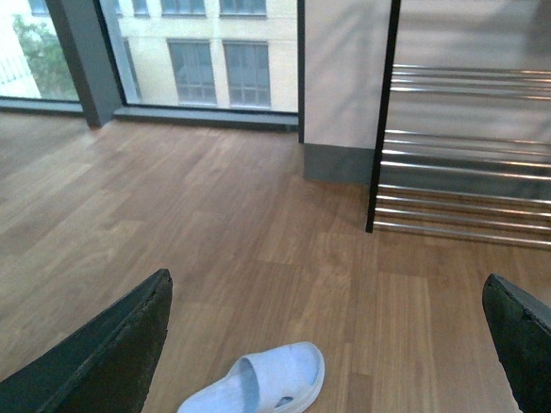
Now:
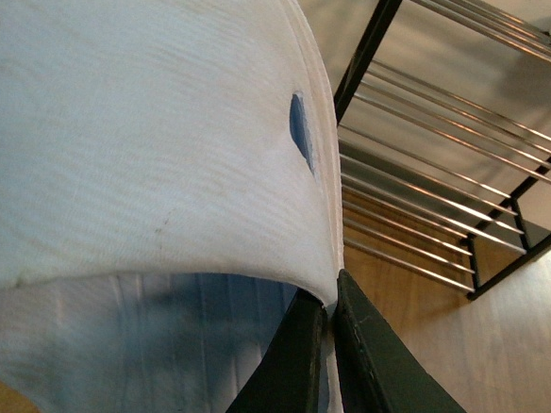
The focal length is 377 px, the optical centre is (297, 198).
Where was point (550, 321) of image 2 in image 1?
out of view
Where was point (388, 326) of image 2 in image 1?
on the gripper
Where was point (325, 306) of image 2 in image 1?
on the gripper
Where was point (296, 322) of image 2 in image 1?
on the gripper
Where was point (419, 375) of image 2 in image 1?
on the gripper
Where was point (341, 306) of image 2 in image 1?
on the gripper
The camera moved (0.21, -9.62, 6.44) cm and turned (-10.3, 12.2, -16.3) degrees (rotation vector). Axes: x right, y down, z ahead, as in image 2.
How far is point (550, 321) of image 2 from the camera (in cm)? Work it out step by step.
In image 1: out of view, so can't triangulate
Estimated depth ≈ 84.0 cm
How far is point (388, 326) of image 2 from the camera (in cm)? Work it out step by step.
In image 1: it moves with the camera, so can't triangulate
Estimated depth ≈ 7.6 cm
